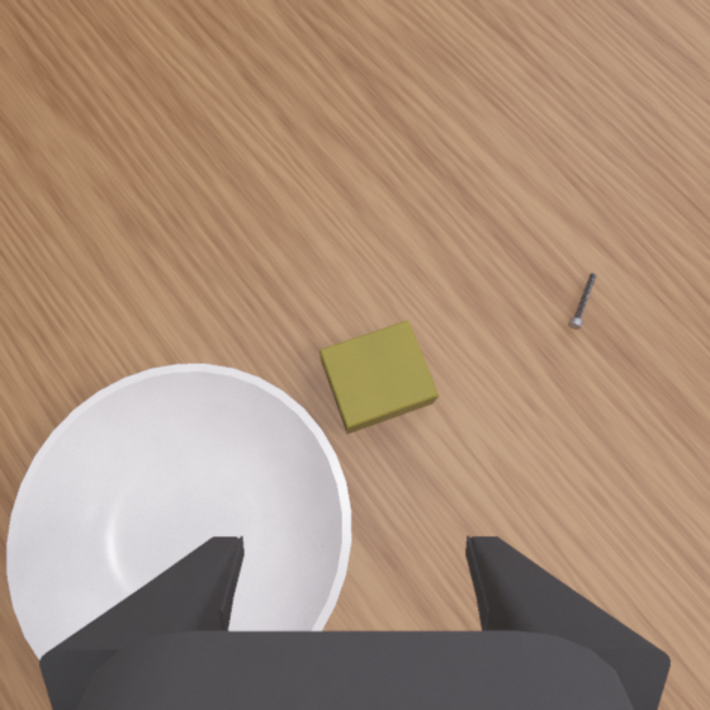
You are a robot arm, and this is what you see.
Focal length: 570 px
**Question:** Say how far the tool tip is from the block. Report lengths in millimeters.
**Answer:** 97

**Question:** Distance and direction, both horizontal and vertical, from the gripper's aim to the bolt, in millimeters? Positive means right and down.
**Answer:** [96, -12]

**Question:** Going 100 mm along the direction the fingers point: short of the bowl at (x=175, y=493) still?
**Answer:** No.

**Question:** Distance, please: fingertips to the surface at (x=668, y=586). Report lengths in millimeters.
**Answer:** 158

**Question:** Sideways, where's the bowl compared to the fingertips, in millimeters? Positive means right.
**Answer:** -71

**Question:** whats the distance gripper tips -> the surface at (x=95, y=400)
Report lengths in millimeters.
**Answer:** 127

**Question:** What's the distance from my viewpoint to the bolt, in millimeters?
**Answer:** 247

